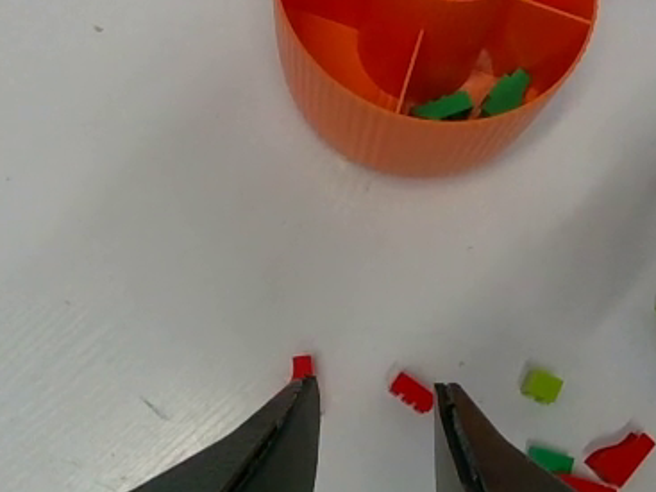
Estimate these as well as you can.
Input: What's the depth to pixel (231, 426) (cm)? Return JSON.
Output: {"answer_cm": 35.8}
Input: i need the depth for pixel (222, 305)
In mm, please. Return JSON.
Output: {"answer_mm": 373}
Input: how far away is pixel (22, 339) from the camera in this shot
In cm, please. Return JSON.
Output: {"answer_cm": 36.6}
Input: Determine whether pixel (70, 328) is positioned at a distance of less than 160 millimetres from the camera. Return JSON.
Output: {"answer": false}
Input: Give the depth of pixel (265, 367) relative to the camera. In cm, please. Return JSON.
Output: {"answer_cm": 36.6}
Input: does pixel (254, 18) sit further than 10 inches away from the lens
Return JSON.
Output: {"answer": true}
